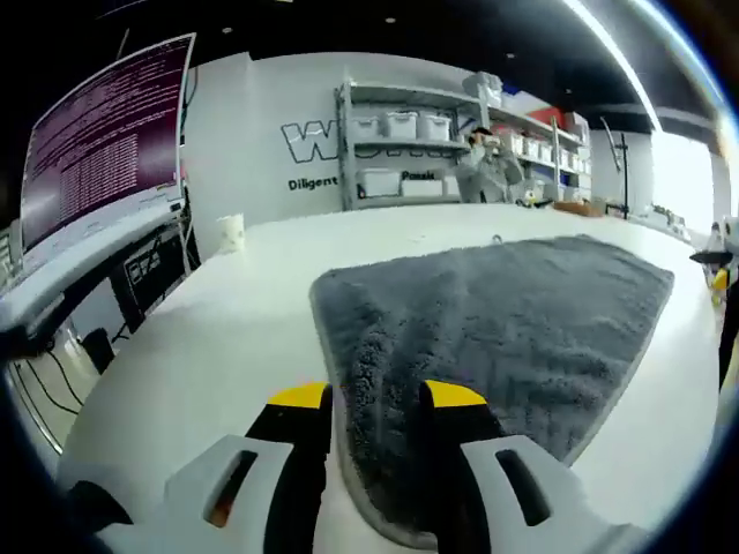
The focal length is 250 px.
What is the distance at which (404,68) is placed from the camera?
86.67 inches

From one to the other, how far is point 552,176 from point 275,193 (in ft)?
13.51

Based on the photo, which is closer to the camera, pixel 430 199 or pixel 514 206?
pixel 514 206

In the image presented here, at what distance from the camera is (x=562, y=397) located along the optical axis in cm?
10.5

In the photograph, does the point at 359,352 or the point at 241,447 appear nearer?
the point at 241,447

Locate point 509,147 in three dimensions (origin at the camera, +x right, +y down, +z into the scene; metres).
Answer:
(1.722, -1.643, 2.443)

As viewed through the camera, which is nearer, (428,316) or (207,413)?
(207,413)

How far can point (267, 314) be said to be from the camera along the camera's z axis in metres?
0.24

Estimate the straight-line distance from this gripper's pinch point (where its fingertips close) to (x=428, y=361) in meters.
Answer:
0.05

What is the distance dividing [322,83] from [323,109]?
1.110 feet

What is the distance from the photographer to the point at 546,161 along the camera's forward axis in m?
2.56

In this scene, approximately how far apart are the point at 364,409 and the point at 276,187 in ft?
8.65

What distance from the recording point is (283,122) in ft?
6.89

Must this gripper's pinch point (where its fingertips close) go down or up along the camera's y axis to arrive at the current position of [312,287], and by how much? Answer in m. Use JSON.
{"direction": "up", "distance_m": 0.037}

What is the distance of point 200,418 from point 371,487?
0.384ft

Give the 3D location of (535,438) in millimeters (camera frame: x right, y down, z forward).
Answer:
(85, 85, 87)

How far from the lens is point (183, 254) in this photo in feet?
6.38

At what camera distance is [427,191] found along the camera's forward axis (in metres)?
2.43

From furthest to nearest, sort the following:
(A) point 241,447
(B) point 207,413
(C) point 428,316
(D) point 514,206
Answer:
(D) point 514,206, (C) point 428,316, (B) point 207,413, (A) point 241,447

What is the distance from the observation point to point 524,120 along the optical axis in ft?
7.62

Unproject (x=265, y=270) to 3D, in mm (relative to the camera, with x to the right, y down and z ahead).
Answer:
(-178, -10, 373)

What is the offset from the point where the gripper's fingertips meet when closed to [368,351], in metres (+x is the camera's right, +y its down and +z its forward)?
(-0.001, 0.003, 0.047)

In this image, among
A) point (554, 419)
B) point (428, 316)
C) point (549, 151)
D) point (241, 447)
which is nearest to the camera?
point (241, 447)

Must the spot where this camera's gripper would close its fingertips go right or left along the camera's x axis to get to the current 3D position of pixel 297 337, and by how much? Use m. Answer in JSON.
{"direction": "left", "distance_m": 0.065}

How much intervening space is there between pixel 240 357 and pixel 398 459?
0.15 metres

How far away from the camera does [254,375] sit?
157 millimetres

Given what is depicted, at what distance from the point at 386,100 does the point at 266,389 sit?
2.87 meters
